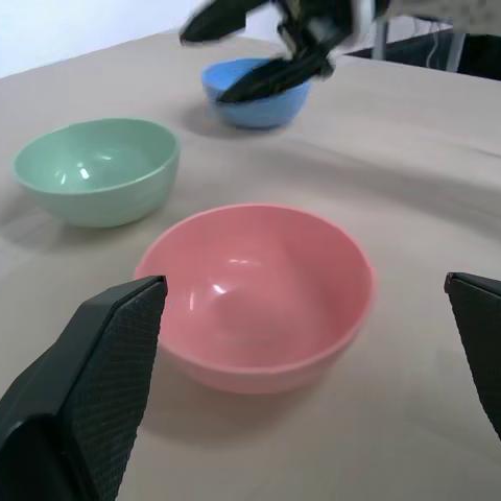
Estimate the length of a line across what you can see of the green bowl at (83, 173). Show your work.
Real size: about 12.3 cm
Endpoints: (15, 173), (175, 173)
Size in pixels = 175 - 15 = 160 px
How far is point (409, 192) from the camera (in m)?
0.384
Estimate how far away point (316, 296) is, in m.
0.269
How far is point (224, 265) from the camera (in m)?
0.288
